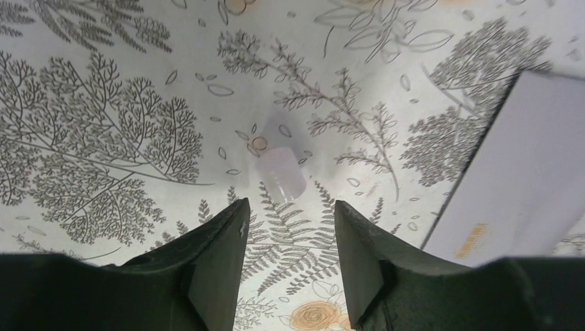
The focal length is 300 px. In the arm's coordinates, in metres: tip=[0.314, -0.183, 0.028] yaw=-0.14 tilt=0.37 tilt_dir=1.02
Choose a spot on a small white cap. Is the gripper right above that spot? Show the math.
Small white cap: at (279, 168)
Spot straight below the gripper: (284, 185)
Gap right in the image ≈ -0.004 m
Gap up in the image ≈ 0.012 m
Image right, in the arm's axes = (cos(yaw), sin(yaw)) = (cos(-0.14), sin(-0.14)) = (0.990, -0.140)
Image up, in the arm's axes = (-sin(yaw), cos(yaw)) = (0.140, 0.990)
Move = gap right × image right + gap up × image up = -0.004 × (0.990, -0.140) + 0.012 × (0.140, 0.990) = (-0.002, 0.012) m
Target = tip + move = (0.314, -0.183) + (-0.002, 0.012) = (0.312, -0.171) m
Length of the move = √((-0.002)² + 0.012²) = 0.012 m
Lined up (within 0.02 m)? 0.012 < 0.02, so yes
